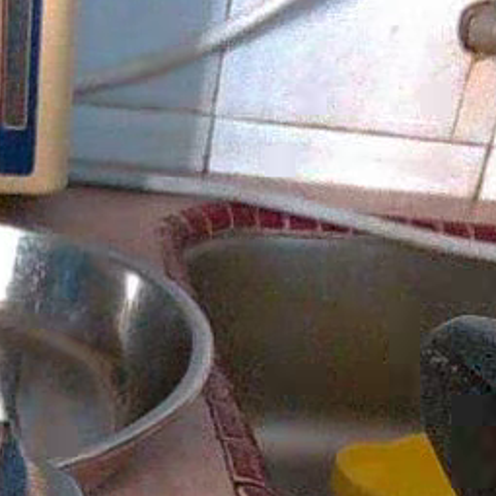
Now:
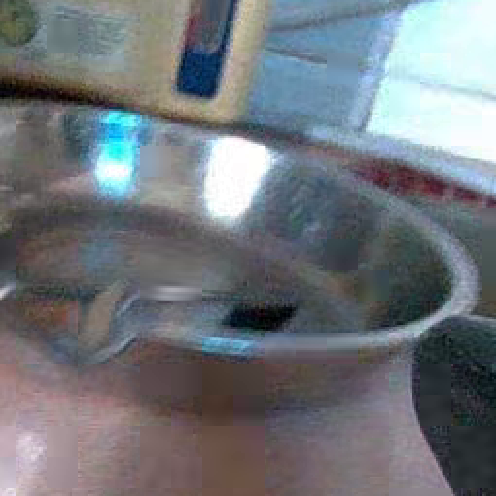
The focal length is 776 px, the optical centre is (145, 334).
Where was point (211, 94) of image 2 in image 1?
[28, 168]
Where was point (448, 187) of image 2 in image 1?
[285, 218]
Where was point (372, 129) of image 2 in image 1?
[213, 169]
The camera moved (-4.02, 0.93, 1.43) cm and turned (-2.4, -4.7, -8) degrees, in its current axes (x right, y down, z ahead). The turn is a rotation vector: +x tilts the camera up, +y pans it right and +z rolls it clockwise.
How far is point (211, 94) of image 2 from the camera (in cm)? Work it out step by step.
Same point in image 1: (28, 168)
Lens distortion: small
Corrected for the turn = (28, 168) rotated by (2.4, 4.7, 8) degrees = (118, 125)
Parallax in x = 118 - 211 = -93 px
Pixels from centre = 118 - 145 = -27 px
Depth = (focal length * move right - pixels from centre * move ahead) / parallax = (776 * (-4.02) - (-27) * 1.43) / (-93) = (-3119.52 - (-38.61)) / (-93) = -3080.91 / (-93) = 33.1 cm
